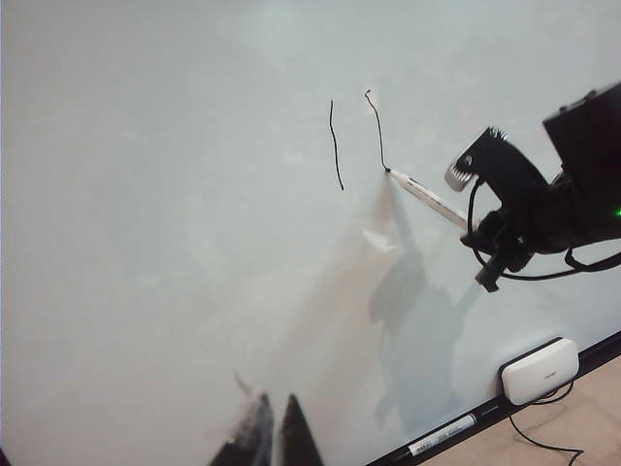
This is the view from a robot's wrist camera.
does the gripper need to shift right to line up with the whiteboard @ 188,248 no
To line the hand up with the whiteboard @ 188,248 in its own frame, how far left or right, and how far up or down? left by 5.4 in, down by 6.6 in
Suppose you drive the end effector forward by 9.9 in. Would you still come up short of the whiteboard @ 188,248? yes
